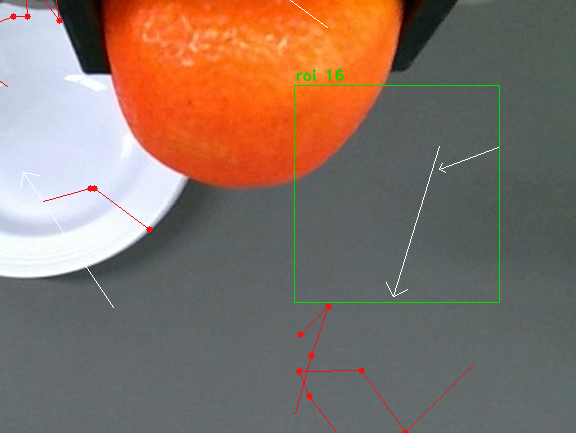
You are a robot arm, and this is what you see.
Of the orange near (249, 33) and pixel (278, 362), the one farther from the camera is pixel (278, 362).
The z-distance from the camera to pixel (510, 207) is 48.8 centimeters.
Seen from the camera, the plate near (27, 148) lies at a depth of 44.9 centimeters.
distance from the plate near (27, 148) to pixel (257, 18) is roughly 37.2 centimeters
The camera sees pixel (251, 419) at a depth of 41.2 centimeters.
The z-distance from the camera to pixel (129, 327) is 42.2 centimeters.
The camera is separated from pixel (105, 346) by 41.6 centimeters.
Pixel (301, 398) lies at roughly 42.1 centimeters from the camera.
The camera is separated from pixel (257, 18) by 12.8 centimeters.
